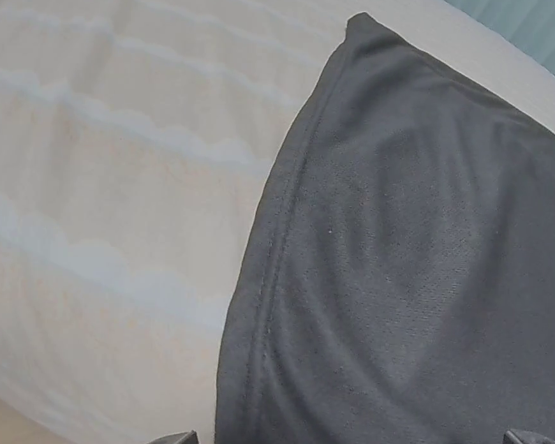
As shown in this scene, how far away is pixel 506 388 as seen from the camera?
11.8 cm

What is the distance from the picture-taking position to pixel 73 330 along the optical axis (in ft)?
0.36

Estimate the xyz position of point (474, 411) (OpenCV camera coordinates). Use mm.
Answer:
(82, 80, 111)

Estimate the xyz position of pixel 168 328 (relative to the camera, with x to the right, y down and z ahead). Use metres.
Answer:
(-0.040, 0.037, 0.117)

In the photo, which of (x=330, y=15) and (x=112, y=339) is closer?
(x=112, y=339)

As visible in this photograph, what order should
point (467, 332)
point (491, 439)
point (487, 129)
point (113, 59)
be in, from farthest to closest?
point (487, 129)
point (113, 59)
point (467, 332)
point (491, 439)

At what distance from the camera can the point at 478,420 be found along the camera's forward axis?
0.11m

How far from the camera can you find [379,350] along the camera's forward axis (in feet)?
0.40

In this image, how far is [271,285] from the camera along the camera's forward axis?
5.13 inches

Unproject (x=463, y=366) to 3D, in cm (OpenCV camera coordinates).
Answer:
(8.1, 6.3, 12.2)

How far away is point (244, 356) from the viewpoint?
11.6 cm

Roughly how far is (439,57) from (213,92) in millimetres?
357

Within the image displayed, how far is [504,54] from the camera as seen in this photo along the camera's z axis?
0.71 meters

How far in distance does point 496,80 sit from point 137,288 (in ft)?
1.93

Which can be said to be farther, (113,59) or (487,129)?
(487,129)

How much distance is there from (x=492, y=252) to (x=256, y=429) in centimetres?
15.9

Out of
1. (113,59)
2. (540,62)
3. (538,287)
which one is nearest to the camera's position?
(538,287)

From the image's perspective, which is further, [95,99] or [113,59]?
[113,59]

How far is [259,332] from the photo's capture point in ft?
0.40

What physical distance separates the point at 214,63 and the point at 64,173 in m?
0.13

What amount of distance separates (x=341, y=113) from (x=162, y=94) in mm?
112

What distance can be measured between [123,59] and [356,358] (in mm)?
226

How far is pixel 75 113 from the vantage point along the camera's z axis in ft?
0.55
